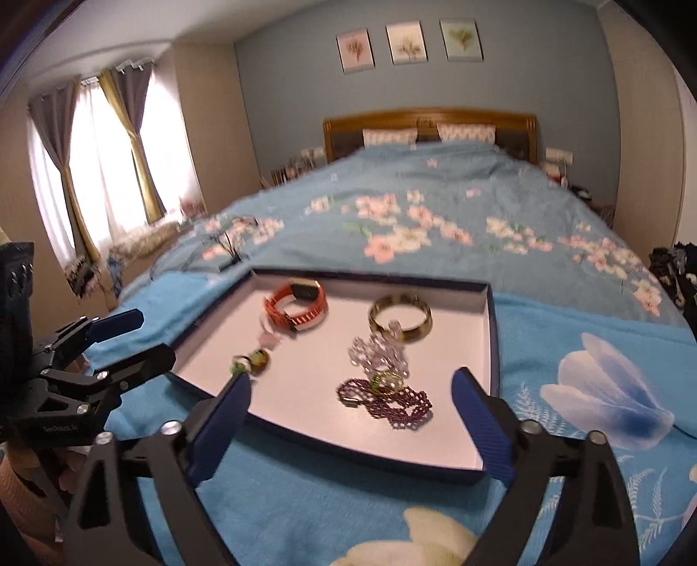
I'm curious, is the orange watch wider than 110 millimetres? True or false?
False.

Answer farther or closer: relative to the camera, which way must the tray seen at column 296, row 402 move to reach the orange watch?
Farther.

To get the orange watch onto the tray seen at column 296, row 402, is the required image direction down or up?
Down.

